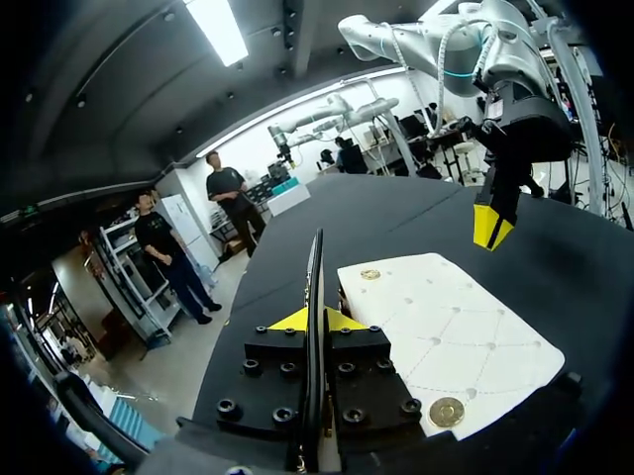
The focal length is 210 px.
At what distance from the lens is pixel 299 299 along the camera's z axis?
0.387 metres

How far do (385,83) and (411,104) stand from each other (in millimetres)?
975

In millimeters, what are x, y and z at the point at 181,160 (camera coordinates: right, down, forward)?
(-3777, -2084, 4716)

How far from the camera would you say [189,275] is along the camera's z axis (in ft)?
7.679

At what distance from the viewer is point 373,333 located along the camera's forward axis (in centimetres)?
7.5

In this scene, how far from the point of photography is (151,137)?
11.057ft

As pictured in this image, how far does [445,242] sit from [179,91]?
483.4cm

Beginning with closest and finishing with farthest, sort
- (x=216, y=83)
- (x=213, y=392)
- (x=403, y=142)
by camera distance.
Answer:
(x=213, y=392) < (x=403, y=142) < (x=216, y=83)

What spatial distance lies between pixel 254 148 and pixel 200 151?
5.087ft

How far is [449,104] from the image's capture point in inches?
157.89

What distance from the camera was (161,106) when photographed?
2774 mm

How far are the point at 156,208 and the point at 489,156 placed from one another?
518.5cm

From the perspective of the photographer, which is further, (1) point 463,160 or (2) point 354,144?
(2) point 354,144

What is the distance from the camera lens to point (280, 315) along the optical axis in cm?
36.4

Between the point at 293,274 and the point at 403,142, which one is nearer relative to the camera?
the point at 293,274

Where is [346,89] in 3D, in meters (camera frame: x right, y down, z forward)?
(0.764, -3.807, 4.483)

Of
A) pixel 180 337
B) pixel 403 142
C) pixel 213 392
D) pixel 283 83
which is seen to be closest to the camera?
pixel 213 392

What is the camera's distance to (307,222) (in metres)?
0.881

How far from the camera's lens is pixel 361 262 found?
15.69 inches

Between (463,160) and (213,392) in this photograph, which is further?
(463,160)

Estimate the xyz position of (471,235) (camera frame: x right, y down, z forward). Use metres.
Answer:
(0.262, 0.000, 0.287)

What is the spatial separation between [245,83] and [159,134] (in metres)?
2.439

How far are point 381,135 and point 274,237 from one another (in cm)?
474.6
